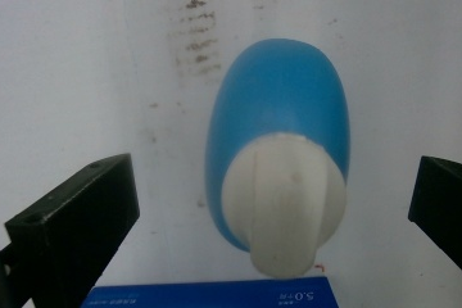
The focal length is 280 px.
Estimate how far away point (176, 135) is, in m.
0.260
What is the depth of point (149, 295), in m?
0.273
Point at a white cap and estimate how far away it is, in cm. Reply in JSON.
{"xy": [284, 185], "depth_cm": 6.6}
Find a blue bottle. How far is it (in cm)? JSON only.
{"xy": [277, 152], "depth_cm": 7.0}
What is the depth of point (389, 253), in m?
0.275
